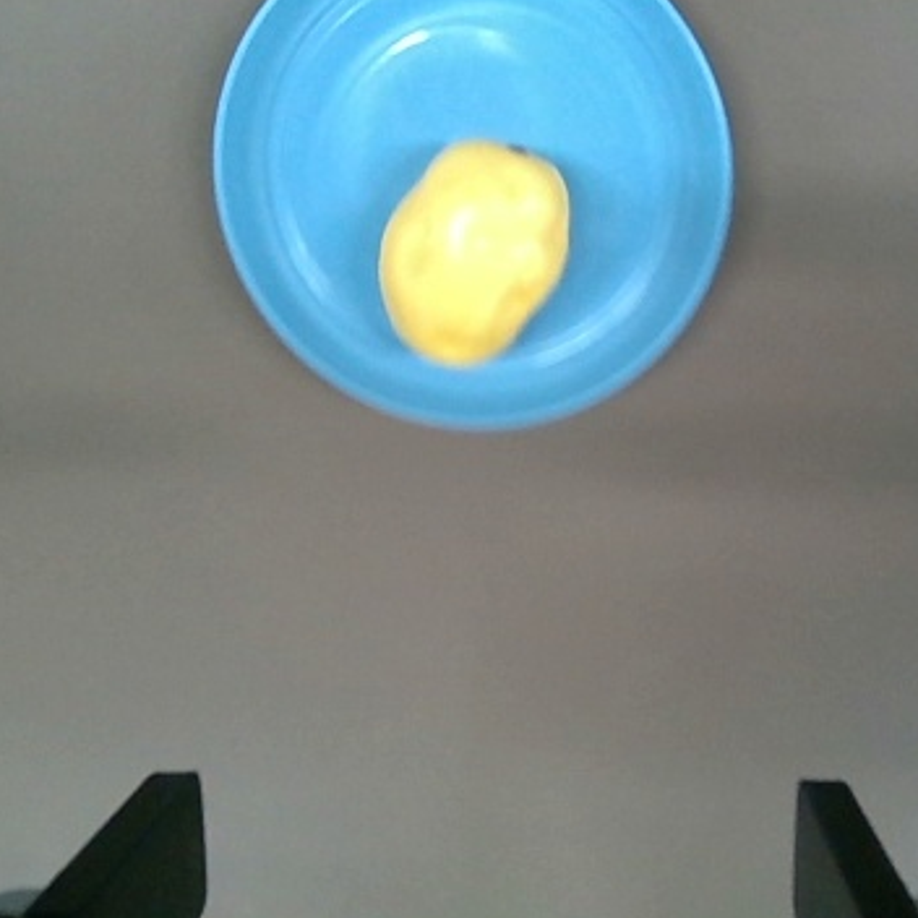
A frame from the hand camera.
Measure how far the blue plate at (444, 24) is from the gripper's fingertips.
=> 311 mm.
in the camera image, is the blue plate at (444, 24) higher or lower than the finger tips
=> Higher.
